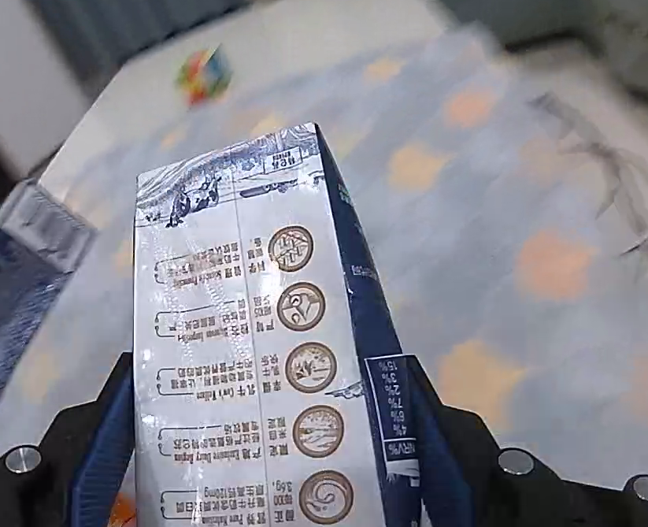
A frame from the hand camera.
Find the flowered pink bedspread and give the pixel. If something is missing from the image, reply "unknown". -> unknown
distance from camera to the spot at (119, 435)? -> Its depth is about 3.5 in.
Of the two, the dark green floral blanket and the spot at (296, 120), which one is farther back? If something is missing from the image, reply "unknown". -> unknown
